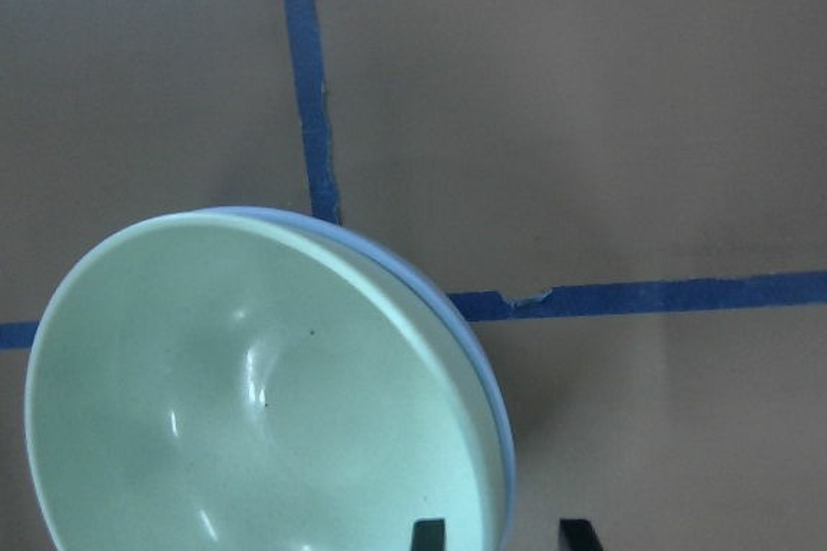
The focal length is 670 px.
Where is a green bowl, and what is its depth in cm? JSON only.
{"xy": [255, 398], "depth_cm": 22.2}
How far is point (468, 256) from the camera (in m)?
0.212
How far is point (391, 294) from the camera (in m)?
0.157
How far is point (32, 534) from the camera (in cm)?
27.2
